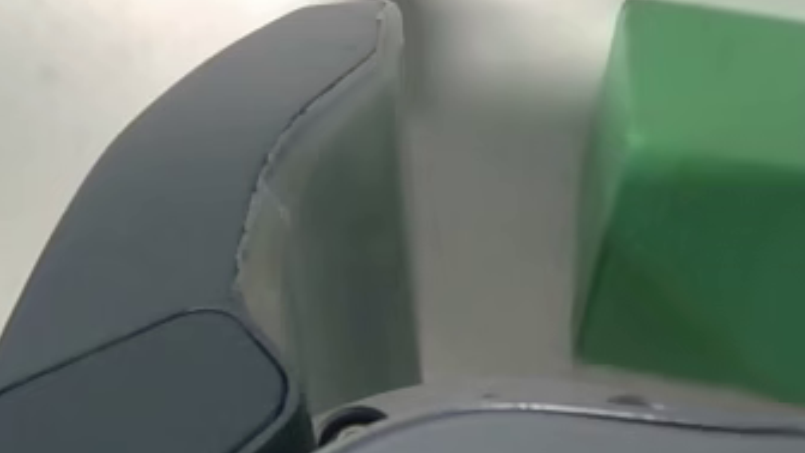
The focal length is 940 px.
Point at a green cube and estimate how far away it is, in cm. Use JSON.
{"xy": [770, 190], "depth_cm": 11.2}
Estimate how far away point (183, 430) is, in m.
0.07
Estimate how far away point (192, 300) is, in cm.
7.6
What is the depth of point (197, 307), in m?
0.07
